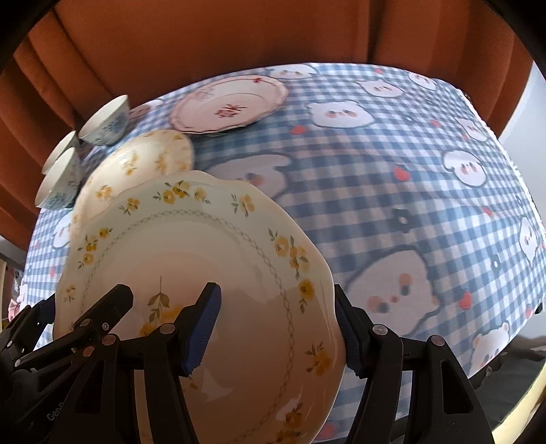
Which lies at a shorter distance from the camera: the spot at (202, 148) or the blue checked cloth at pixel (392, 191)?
The blue checked cloth at pixel (392, 191).
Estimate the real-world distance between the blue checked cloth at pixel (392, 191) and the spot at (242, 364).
About 212 millimeters.
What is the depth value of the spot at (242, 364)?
About 98 millimeters.
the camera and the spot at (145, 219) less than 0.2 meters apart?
Yes.
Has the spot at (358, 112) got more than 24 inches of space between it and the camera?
No.
